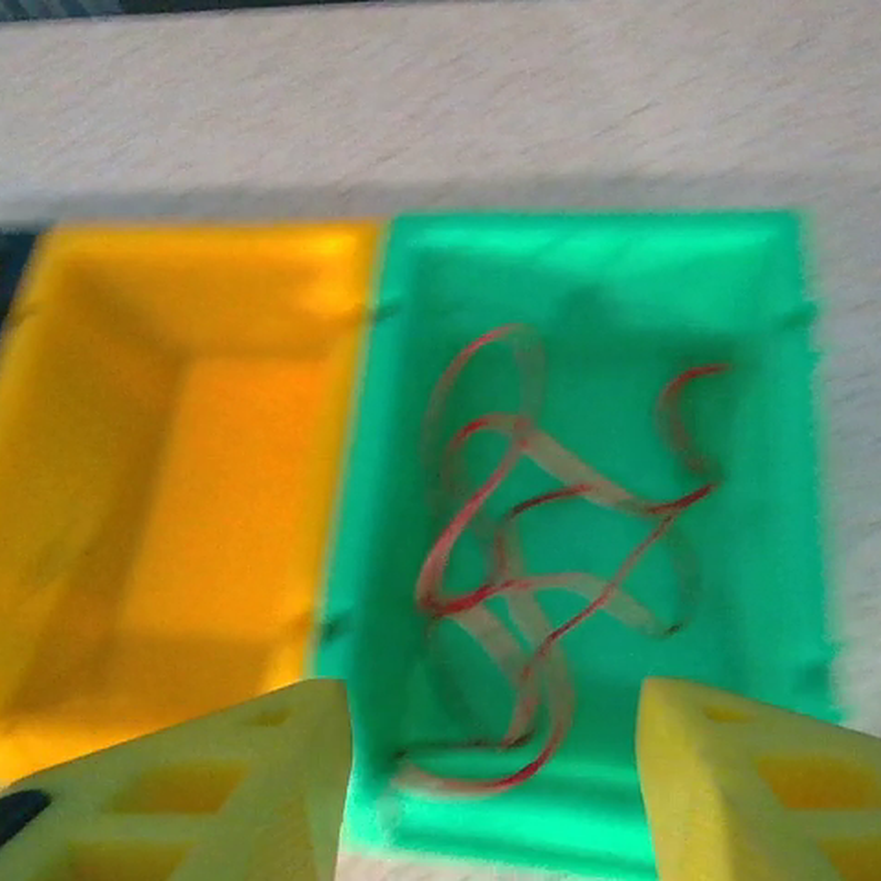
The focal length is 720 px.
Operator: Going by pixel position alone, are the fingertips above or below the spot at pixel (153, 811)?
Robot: above
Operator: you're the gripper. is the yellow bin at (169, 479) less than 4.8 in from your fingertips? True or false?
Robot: false
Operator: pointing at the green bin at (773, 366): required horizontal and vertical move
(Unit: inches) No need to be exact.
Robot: 3 in right, 0 in up
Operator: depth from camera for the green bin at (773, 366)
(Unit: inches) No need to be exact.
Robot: 7 in
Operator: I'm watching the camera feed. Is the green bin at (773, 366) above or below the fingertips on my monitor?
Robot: above
